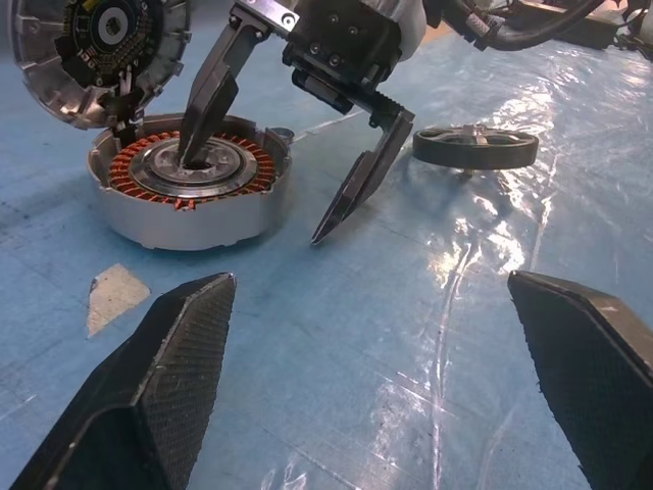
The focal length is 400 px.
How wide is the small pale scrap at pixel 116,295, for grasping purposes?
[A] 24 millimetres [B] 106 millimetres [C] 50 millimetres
A
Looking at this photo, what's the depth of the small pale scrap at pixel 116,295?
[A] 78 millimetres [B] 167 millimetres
B
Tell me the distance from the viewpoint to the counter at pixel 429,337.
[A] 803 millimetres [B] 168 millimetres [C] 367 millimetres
B
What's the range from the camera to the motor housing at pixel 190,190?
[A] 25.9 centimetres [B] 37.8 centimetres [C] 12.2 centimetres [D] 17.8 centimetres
D
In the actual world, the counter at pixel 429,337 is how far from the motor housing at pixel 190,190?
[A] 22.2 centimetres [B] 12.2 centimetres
B
